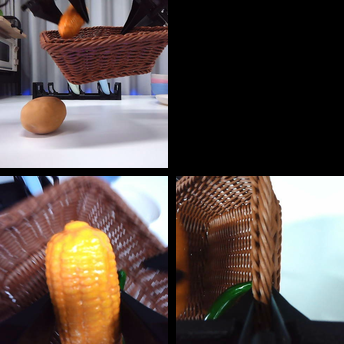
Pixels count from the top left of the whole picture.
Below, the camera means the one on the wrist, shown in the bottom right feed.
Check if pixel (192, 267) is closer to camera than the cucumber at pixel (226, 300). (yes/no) No.
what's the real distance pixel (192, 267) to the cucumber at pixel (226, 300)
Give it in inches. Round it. Roughly 4 inches in a straight line.
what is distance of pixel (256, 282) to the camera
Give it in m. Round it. 0.11 meters or so.
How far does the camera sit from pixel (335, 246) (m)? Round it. Its depth is about 0.30 meters.
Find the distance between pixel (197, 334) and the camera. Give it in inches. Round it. About 2 inches from the camera.
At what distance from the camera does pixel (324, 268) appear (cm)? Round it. Estimated at 30 centimeters.
